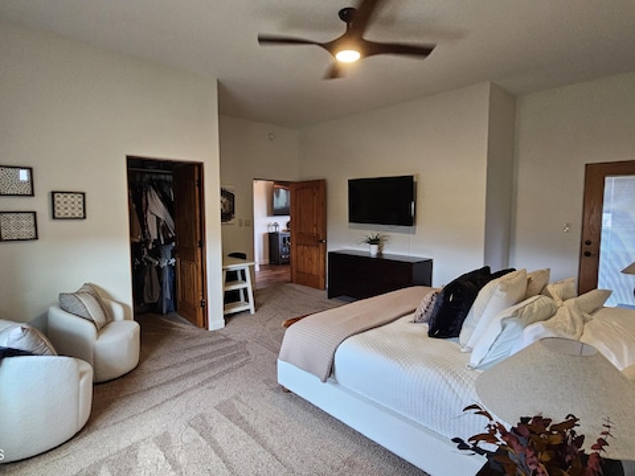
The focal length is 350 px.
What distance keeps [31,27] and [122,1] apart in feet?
3.30

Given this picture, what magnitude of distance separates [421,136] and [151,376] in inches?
170

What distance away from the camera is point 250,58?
3.53 meters

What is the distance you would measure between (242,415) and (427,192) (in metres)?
3.71

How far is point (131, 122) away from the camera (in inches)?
137

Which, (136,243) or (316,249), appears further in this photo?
(316,249)

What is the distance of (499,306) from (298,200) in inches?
194

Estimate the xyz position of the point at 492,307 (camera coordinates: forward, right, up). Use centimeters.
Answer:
(206, 103, -41)

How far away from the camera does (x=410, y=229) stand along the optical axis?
5156 mm

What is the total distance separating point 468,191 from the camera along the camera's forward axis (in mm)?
4441

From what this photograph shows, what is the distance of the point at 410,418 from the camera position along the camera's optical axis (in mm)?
1911

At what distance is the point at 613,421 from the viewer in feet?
2.64

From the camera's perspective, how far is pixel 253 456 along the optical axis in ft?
6.77

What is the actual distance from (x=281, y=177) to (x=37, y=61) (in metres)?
3.93

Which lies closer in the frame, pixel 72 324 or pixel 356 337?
pixel 356 337

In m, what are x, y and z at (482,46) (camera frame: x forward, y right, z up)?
(3.26, 1.54, 1.79)

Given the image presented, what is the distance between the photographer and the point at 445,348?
6.97 feet

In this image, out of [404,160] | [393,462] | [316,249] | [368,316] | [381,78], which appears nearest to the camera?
[393,462]

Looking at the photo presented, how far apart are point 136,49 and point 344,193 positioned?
3567 millimetres

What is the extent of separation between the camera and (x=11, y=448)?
1982 mm

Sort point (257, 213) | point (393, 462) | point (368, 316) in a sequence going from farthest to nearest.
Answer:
point (257, 213)
point (368, 316)
point (393, 462)

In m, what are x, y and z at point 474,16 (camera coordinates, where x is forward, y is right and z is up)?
(2.74, 1.23, 1.74)

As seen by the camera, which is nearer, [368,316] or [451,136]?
[368,316]
